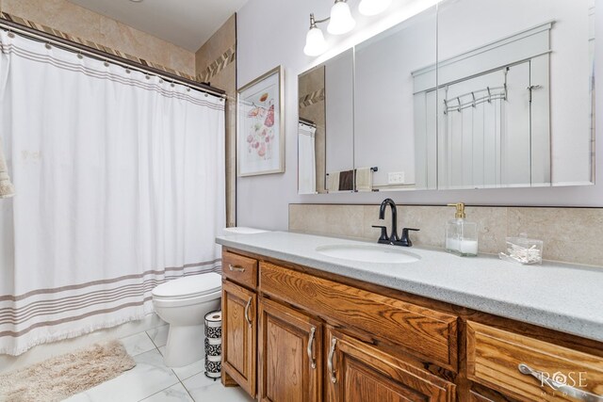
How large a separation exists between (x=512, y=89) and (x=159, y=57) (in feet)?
9.35

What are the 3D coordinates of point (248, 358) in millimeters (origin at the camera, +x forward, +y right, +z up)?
(1259, -248, -733)

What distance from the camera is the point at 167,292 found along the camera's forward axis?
1624 millimetres

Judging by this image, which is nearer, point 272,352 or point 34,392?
point 272,352

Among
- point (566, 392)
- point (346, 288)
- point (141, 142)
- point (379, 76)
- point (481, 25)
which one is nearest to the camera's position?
point (566, 392)

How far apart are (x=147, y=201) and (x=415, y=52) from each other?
193 cm

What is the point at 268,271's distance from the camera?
44.8 inches

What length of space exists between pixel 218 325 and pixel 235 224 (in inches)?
36.4

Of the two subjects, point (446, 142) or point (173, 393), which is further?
point (173, 393)

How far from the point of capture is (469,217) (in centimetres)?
103

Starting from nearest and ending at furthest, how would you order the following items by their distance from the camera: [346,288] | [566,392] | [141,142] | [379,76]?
[566,392]
[346,288]
[379,76]
[141,142]

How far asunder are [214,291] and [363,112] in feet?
4.53

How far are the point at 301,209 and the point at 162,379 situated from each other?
127 centimetres

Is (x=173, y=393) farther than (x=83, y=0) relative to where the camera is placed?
No

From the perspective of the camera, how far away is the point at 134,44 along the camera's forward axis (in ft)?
8.01

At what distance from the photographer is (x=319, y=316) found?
36.7 inches

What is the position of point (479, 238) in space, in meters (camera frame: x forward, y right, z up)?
(1.01, 0.66, -0.14)

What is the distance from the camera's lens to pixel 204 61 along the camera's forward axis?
2.71m

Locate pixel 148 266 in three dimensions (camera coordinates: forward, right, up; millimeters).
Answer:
(1993, -1130, -487)

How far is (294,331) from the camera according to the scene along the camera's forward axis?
102 cm

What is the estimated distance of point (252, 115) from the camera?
2.11 metres

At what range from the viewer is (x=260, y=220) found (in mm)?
2057

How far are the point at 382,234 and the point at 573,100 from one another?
77cm
